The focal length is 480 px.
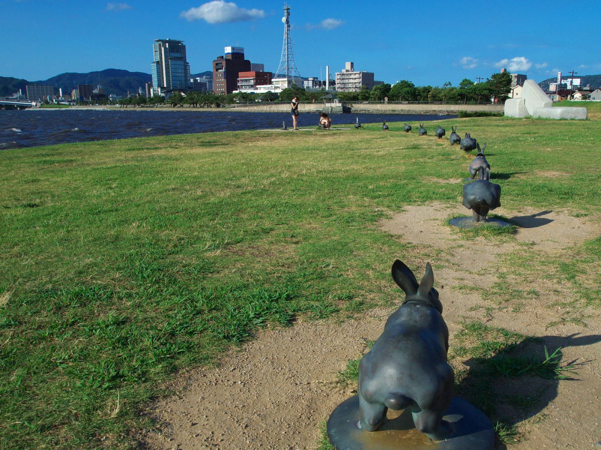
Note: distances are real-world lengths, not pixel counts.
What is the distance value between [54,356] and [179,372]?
0.91 metres

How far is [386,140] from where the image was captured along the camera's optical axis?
60.3ft

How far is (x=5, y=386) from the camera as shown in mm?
2975

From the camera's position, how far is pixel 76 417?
2729mm

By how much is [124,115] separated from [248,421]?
3254 inches

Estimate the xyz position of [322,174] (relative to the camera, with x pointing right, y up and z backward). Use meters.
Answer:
(0.49, 1.13, -10.70)

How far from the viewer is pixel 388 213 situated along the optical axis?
23.6 ft

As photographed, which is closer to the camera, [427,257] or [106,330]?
[106,330]

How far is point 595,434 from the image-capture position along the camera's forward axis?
256cm

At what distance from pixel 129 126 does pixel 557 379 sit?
43.1 metres

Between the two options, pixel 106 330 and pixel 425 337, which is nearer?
pixel 425 337

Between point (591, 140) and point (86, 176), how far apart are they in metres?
15.5

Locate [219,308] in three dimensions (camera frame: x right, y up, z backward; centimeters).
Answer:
(-70, -72, -407)

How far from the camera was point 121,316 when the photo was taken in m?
3.90

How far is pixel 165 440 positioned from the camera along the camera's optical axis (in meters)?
2.59

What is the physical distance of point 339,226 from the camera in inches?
255

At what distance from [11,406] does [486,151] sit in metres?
13.8

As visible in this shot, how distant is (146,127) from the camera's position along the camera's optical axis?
38.1m

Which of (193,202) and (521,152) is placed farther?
(521,152)

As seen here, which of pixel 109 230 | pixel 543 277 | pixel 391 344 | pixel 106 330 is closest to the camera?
pixel 391 344

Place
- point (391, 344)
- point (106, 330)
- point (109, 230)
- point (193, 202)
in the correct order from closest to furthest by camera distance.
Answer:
1. point (391, 344)
2. point (106, 330)
3. point (109, 230)
4. point (193, 202)

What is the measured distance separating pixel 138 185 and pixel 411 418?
8.29 meters

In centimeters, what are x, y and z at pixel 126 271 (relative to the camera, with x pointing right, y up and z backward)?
(-177, -47, -485)
